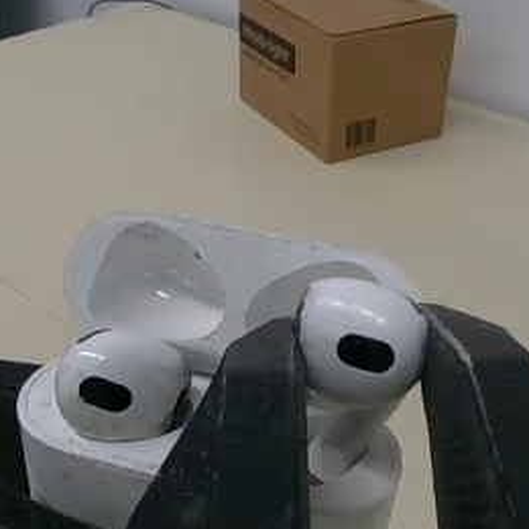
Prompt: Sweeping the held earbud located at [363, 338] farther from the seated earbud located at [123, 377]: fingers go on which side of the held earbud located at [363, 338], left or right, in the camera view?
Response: left

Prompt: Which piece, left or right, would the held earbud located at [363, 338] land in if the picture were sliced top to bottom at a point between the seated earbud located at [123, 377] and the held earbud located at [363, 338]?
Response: right

